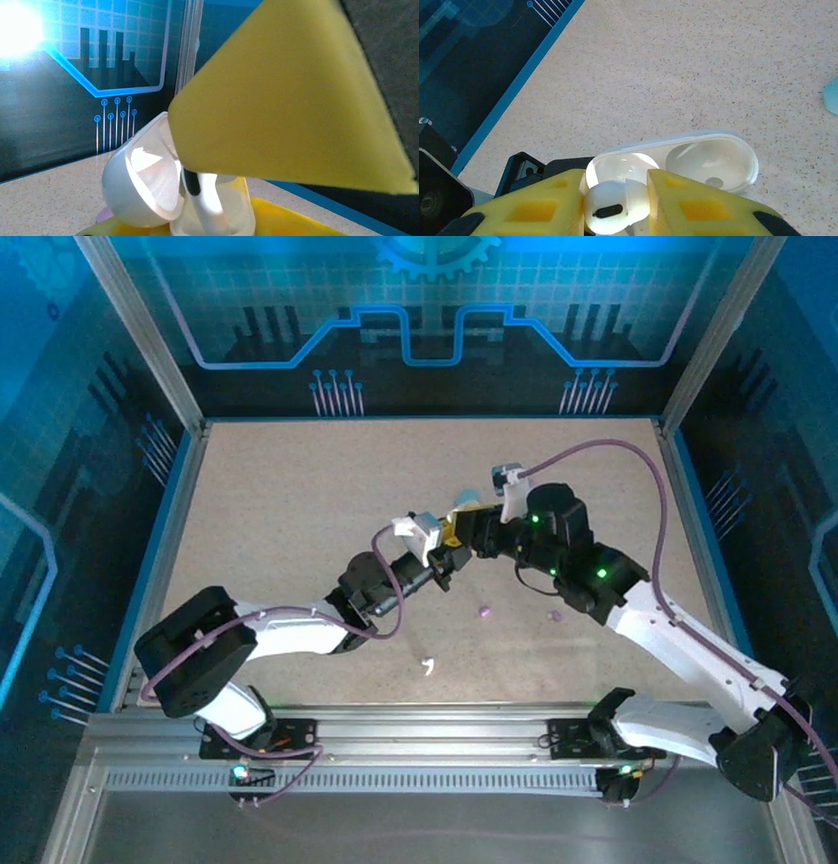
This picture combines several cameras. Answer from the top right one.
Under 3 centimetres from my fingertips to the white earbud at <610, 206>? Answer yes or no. Yes
